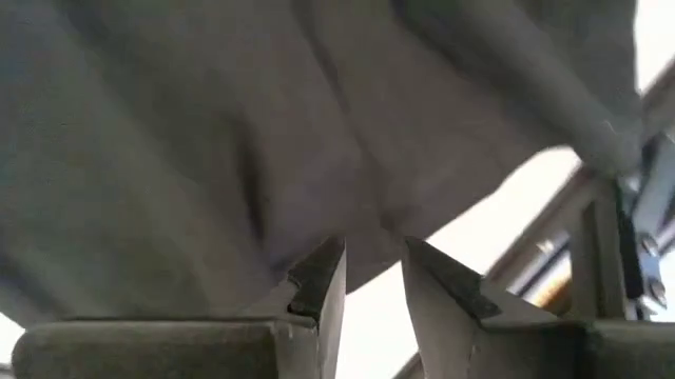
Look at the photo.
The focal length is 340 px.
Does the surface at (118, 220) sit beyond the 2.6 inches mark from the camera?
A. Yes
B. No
A. Yes
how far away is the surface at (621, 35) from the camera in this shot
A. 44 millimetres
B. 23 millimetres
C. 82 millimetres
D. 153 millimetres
D. 153 millimetres
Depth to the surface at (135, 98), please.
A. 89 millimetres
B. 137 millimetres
B. 137 millimetres
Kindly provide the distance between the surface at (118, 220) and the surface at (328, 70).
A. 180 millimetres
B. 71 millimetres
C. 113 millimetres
C. 113 millimetres
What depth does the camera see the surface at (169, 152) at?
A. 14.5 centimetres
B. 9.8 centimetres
A. 14.5 centimetres
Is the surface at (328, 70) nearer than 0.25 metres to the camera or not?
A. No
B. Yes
B. Yes
